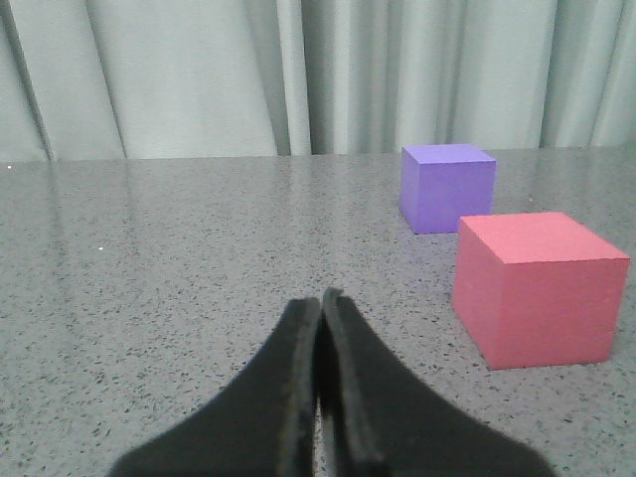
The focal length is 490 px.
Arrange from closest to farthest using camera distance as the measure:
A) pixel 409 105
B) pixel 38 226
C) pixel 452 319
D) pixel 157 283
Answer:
pixel 452 319 < pixel 157 283 < pixel 38 226 < pixel 409 105

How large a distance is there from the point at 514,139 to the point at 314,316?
0.623m

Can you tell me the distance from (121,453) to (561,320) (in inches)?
8.02

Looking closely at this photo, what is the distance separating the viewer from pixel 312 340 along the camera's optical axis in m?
0.097

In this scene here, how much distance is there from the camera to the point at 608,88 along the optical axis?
0.637 meters

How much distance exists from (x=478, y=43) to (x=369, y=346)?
62.0cm

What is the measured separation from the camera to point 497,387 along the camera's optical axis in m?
0.230

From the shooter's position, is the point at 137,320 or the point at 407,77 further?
the point at 407,77

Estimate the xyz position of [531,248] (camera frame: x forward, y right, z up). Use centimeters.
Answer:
(23.4, 10.1, -1.6)

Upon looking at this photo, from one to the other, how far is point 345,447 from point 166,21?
0.606 meters

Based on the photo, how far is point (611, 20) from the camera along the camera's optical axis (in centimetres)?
59.9

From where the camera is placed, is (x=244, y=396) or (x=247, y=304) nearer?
(x=244, y=396)

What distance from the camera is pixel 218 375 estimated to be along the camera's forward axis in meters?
0.241

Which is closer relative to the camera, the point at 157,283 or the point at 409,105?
the point at 157,283

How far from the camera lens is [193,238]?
39.9cm

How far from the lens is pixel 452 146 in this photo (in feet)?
1.395

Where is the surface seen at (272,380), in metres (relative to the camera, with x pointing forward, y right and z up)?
(0.079, -0.007, -0.027)

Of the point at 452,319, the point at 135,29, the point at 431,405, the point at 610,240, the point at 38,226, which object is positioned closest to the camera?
the point at 431,405

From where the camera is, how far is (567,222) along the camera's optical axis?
0.263m

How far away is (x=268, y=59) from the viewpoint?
0.624m

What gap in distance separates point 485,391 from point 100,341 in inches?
7.97

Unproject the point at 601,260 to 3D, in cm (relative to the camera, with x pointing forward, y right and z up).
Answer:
(22.4, 12.9, -2.0)

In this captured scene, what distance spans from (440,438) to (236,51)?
595mm
